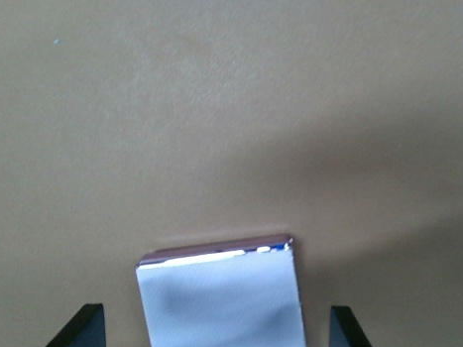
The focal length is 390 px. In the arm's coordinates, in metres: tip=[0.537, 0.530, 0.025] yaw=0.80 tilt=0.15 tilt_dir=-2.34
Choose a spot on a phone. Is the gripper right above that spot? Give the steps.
Phone: at (222, 305)
Where the gripper would land: (227, 300)
Gap right in the picture ~ -0.003 m
Gap up in the picture ~ -0.003 m
Picture right, in the arm's axes = (cos(yaw), sin(yaw)) = (cos(0.80), sin(0.80)) = (0.697, 0.717)
Picture up, in the arm's axes = (-sin(yaw), cos(yaw)) = (-0.717, 0.697)
Move = gap right * picture right + gap up * picture up = -0.003 * (0.697, 0.717) + (-0.003) * (-0.717, 0.697) = (0.000, -0.004) m
New position = tip + move = (0.537, 0.530) + (0.000, -0.004) = (0.537, 0.526) m
Length of the move = sqrt(0.000**2 + (-0.004)**2) = 0.004 m
Lined up (within 0.02 m)? 0.004 < 0.02, so yes
